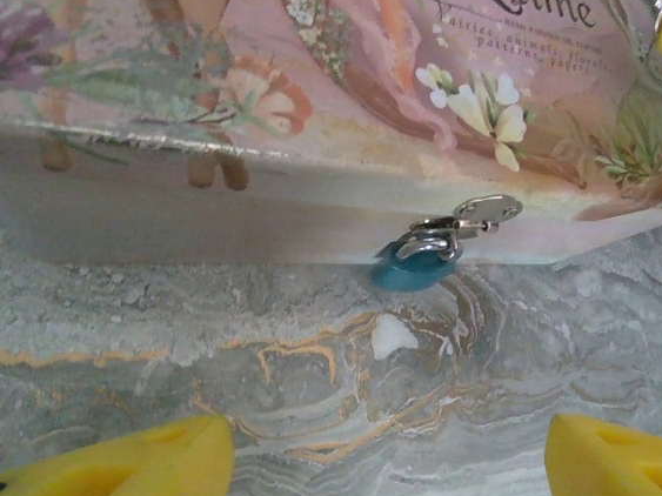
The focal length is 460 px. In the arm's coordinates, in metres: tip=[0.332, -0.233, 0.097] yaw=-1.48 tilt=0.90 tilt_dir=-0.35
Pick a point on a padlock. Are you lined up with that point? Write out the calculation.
Padlock: pixel (438, 235)
Going straight down, the gripper lands at: (278, 436)
Gap right in the picture ≈ 0.032 m
Gap up in the picture ≈ 0.060 m
Picture right, in the arm's axes = (cos(yaw), sin(yaw)) = (cos(-1.48), sin(-1.48)) = (0.091, -0.996)
Picture up, in the arm's axes = (-sin(yaw), cos(yaw)) = (0.996, 0.091)
Move = gap right × picture right + gap up × picture up = 0.032 × (0.091, -0.996) + 0.060 × (0.996, 0.091) = (0.063, -0.026) m
Goal = tip + move = (0.332, -0.233) + (0.063, -0.026) = (0.395, -0.259) m
Length of the move = √(0.063² + (-0.026)²) = 0.068 m
Lined up (within 0.02 m)? 0.068 ≥ 0.02, so no
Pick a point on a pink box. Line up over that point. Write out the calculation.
Pink box: pixel (352, 91)
Going straight down, the gripper lands at: (278, 436)
Gap right in the picture ≈ -0.013 m, after correcting for the viewing angle (in raw pixels, the point is right of the landing spot)
Gap up in the picture ≈ 0.076 m
Picture right, in the arm's axes = (cos(yaw), sin(yaw)) = (cos(-1.48), sin(-1.48)) = (0.091, -0.996)
Picture up, in the arm's axes = (-sin(yaw), cos(yaw)) = (0.996, 0.091)
Move = gap right × picture right + gap up × picture up = -0.013 × (0.091, -0.996) + 0.076 × (0.996, 0.091) = (0.075, 0.020) m
Goal = tip + move = (0.332, -0.233) + (0.075, 0.020) = (0.407, -0.213) m
Length of the move = √(0.075² + 0.020²) = 0.078 m
Lined up already (within 0.02 m)? 0.078 ≥ 0.02, so no
